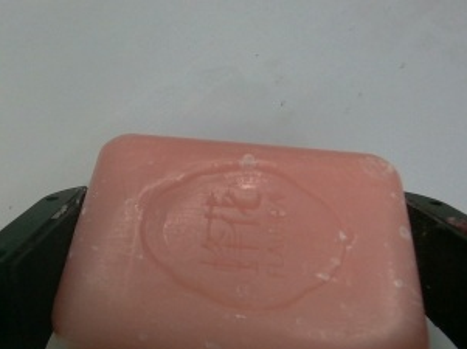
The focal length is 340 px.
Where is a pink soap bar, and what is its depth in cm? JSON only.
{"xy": [241, 267], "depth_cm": 6.6}
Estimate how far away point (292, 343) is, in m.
0.060
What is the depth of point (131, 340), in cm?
6.3
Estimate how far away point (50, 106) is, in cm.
12.4
